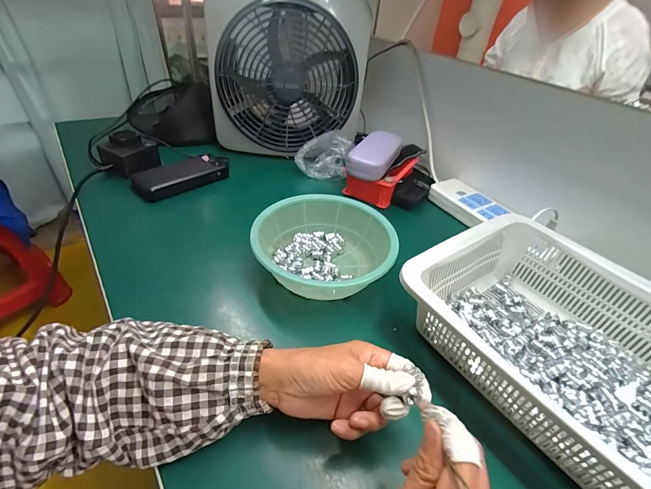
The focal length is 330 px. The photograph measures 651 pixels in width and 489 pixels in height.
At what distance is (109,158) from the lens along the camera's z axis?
608mm

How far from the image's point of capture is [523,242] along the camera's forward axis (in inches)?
18.00

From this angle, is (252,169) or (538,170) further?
(252,169)

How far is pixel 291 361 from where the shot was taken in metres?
0.275

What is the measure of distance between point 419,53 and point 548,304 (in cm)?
50.5

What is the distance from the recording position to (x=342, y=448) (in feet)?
0.967

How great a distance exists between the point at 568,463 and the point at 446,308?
6.03 inches

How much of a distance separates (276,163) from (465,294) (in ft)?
1.549

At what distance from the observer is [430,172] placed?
723mm

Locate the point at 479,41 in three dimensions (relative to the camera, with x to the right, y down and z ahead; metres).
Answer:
(0.965, -1.269, 2.082)

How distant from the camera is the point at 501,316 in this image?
413 millimetres

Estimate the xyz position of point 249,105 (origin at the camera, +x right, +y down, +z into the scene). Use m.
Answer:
(-0.153, -0.283, 0.678)

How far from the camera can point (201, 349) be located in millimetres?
286

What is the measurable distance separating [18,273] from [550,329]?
6.811 ft

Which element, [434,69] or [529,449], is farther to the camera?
[434,69]

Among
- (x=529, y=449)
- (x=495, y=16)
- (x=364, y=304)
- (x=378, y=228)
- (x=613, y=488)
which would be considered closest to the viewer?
(x=613, y=488)

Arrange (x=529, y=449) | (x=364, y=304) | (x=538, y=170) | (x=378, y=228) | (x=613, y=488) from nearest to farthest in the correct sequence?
(x=613, y=488)
(x=529, y=449)
(x=364, y=304)
(x=378, y=228)
(x=538, y=170)

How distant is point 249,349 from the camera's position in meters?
0.289

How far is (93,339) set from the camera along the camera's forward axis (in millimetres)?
289

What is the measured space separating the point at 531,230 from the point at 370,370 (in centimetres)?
32.3

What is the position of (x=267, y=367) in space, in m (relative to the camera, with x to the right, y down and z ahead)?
(-0.048, 0.102, 0.277)

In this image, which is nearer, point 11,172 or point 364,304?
point 364,304

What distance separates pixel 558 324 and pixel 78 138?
1009 mm
